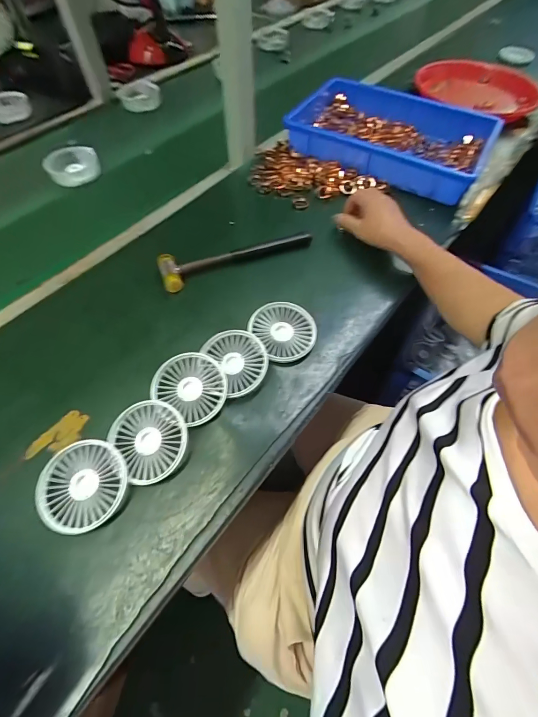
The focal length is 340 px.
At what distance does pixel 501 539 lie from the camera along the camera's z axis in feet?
0.58

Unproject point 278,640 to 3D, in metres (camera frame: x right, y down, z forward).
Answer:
(0.012, 0.353, 0.427)

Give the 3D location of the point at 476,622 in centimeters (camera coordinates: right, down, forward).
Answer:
(9.9, 12.6, 16.3)

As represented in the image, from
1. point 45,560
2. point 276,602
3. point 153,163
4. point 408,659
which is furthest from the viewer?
point 153,163

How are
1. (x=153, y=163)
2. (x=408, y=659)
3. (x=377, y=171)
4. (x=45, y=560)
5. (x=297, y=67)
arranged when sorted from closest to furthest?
(x=408, y=659) → (x=45, y=560) → (x=377, y=171) → (x=153, y=163) → (x=297, y=67)

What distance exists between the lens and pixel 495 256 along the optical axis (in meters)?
1.25

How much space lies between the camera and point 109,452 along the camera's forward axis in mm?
365

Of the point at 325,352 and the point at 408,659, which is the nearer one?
the point at 408,659

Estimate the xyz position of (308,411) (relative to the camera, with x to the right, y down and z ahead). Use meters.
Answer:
(0.048, 0.065, 0.417)

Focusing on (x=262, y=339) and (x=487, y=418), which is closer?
(x=487, y=418)

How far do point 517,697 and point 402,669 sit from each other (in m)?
0.06

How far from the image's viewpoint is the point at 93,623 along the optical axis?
1.022 feet

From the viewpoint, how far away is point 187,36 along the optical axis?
1.23 metres

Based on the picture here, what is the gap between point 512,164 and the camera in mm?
707

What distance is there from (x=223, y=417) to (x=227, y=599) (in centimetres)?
28.2

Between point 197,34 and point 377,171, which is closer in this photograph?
point 377,171

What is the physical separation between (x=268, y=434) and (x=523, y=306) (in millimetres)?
342

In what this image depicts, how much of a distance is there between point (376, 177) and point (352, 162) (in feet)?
0.19

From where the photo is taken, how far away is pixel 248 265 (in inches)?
20.90

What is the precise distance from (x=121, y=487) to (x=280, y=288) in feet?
1.12

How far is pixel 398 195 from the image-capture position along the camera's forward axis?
654 millimetres

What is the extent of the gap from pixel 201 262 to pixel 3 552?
41.2cm

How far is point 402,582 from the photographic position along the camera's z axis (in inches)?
8.31
